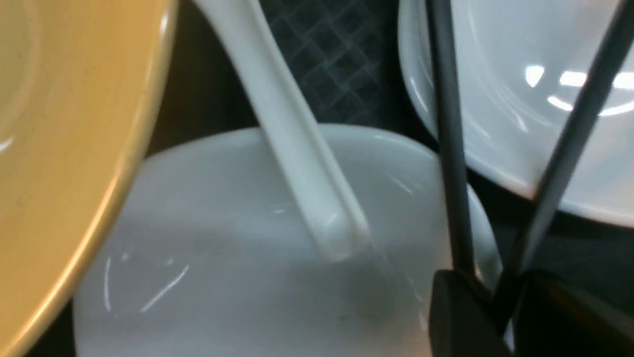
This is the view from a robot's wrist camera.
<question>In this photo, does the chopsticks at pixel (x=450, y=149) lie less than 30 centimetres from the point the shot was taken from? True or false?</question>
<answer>true</answer>
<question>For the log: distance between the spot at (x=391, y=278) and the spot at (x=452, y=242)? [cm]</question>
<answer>2.6</answer>
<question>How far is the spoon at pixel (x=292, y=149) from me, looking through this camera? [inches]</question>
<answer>5.1</answer>
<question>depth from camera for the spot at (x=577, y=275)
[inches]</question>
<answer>5.9</answer>
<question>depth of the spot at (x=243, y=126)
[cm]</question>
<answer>16.6</answer>
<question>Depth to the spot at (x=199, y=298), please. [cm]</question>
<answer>15.3</answer>
